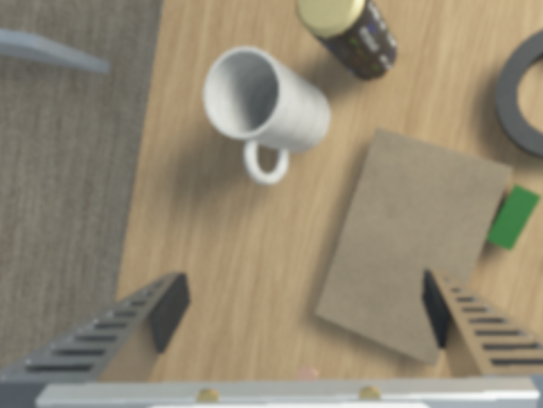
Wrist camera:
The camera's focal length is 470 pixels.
Range to the mug located at column 253, row 102?
Answer:
48.3 cm
What is the depth value of the spot at column 248, row 61?
Answer:
42.6 cm
At what distance from the camera does the can located at column 345, row 21 appear?
Answer:
33.9 cm
Determine whether the box located at column 408, row 235 is positioned at a distance of less than 100 cm from the camera. Write 1 for yes and 0 for no.
Answer:
1
In this image, which is closer: the spot at column 77, row 95 or the block located at column 512, row 217?
Answer:
The block located at column 512, row 217
Tell me how far into the scene the spot at column 120, row 204 sits, measured from the camera.
Answer:
173.6 cm
From where this photo was taken, how far away is the spot at column 203, row 64?
Answer:
55.2 cm
Tell me the distance between the camera and the spot at column 57, row 50.
Answer:
157.3 cm
